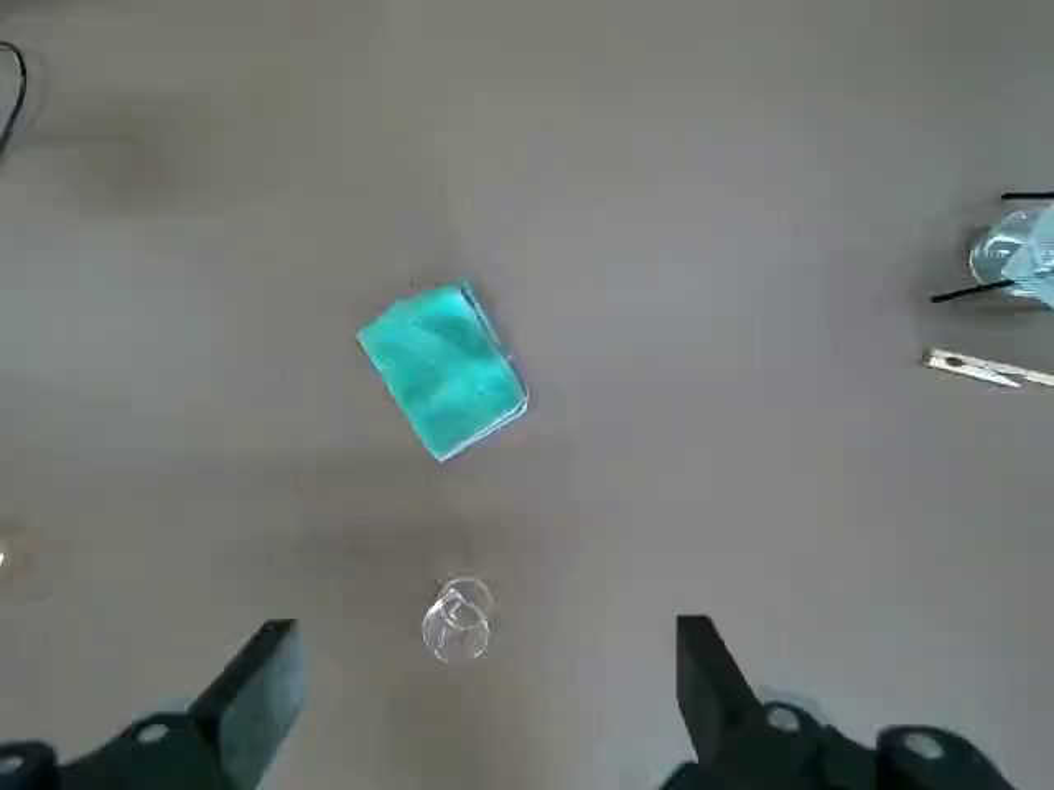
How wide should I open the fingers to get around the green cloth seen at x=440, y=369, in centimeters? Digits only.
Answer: 11.7
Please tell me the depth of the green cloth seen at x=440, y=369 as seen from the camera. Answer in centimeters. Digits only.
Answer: 60.5
